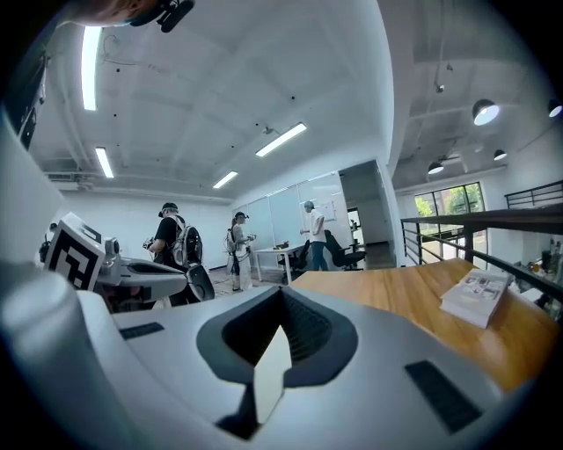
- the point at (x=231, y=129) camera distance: 9.0 ft
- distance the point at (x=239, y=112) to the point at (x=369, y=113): 9.0 ft
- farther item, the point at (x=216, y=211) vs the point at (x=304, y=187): the point at (x=216, y=211)
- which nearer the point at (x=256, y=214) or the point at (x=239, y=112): the point at (x=239, y=112)
